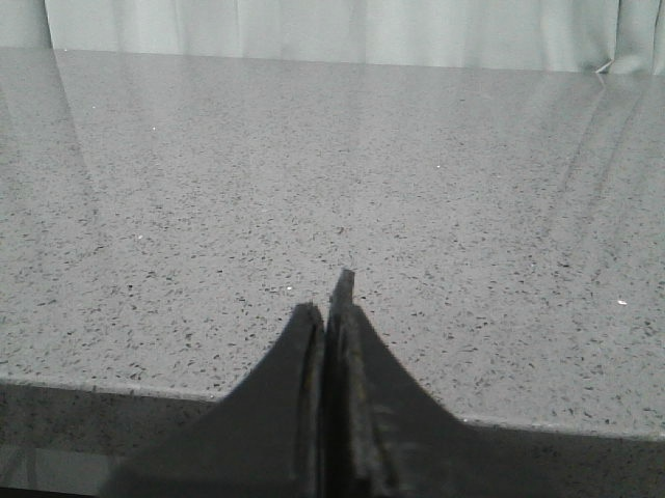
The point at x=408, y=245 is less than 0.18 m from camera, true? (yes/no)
no
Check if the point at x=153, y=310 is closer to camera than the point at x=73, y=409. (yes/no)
no
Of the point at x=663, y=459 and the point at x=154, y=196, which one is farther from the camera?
point at x=154, y=196
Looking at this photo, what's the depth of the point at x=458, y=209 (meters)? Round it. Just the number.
0.33
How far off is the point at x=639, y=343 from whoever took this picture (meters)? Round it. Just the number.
0.22
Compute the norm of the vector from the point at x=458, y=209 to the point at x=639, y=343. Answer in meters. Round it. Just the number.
0.14
